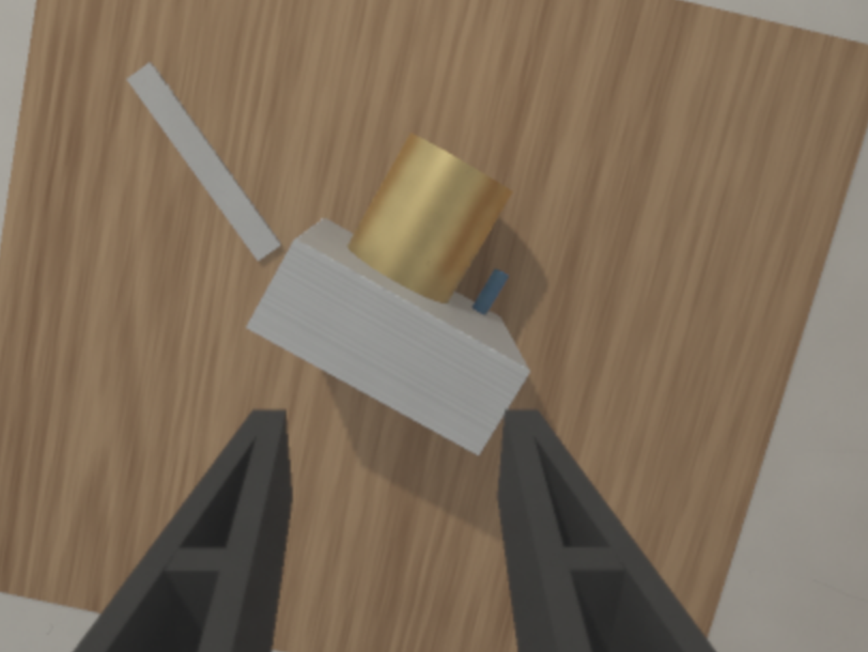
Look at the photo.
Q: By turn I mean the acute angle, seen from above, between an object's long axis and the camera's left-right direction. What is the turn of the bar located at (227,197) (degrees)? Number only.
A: 56
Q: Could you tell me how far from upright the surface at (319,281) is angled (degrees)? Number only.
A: 90
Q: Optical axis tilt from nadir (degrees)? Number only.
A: 12
